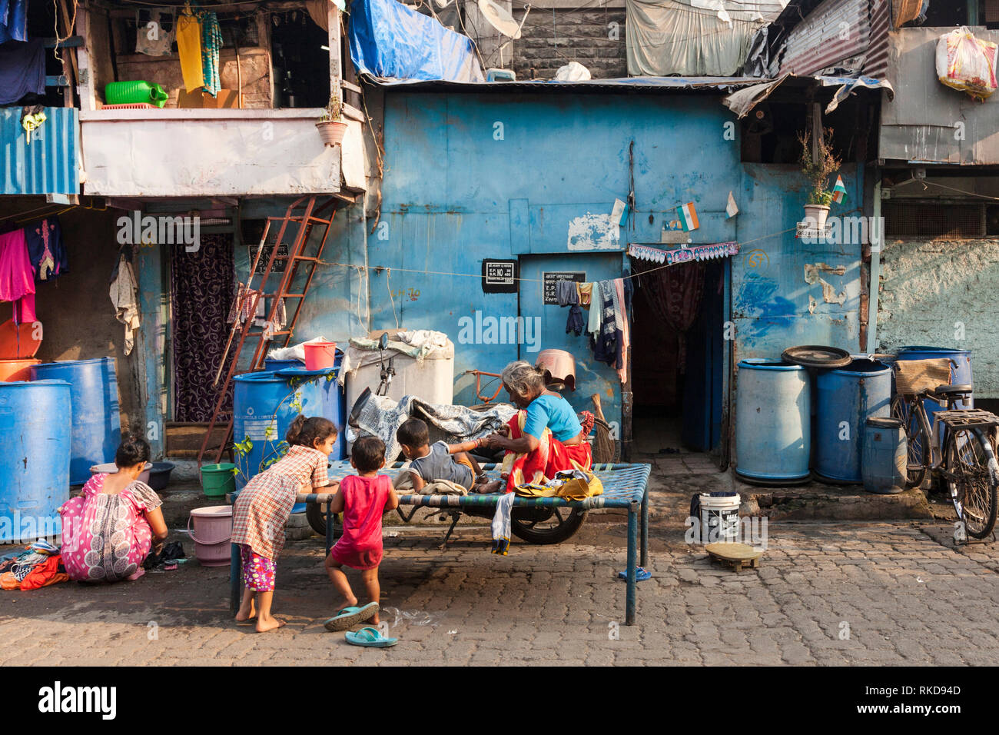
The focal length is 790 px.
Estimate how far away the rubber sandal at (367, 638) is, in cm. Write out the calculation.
Opposite edges: (344, 636), (397, 638)
Physical size ≈ 30.9 cm
Size in pixels = sqrt((397 - 344)^2 + (638 - 636)^2) = 53 px
Depth = focal length * physical size / size in pixels = 790 * 30.9 / 53 = 460.6 cm
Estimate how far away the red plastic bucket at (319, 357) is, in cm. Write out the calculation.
Opposite edges: (304, 349), (336, 349)
Physical size ≈ 33.4 cm
Size in pixels = 336 - 304 = 32 px
Depth = focal length * physical size / size in pixels = 790 * 33.4 / 32 = 824.6 cm
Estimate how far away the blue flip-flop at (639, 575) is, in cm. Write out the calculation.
Opposite edges: (618, 577), (651, 572)
Physical size ≈ 25.3 cm
Size in pixels = sqrt((651 - 618)^2 + (577 - 572)^2) = 33 px
Depth = focal length * physical size / size in pixels = 790 * 25.3 / 33 = 605.7 cm
